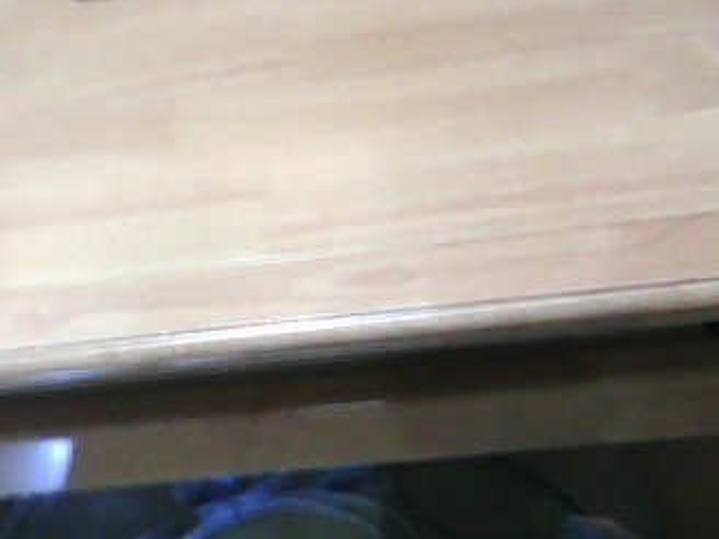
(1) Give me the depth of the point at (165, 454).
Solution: Around 53.1 centimeters.
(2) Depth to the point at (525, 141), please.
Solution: Depth: 54.5 centimeters.
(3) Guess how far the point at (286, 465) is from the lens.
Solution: Its depth is about 54.2 centimeters.
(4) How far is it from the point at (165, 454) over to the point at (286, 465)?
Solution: roughly 6.1 centimeters
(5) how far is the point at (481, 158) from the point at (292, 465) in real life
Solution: I'd say 17.7 centimeters.
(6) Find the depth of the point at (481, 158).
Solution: Depth: 53.8 centimeters.
